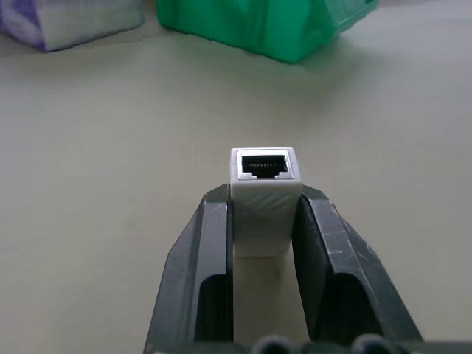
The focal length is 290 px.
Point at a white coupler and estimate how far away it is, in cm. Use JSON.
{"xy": [265, 192], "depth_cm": 7.9}
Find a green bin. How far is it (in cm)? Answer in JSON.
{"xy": [273, 26], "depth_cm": 20.5}
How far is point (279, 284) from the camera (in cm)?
9.4
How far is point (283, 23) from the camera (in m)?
0.200
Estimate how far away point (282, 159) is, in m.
0.085
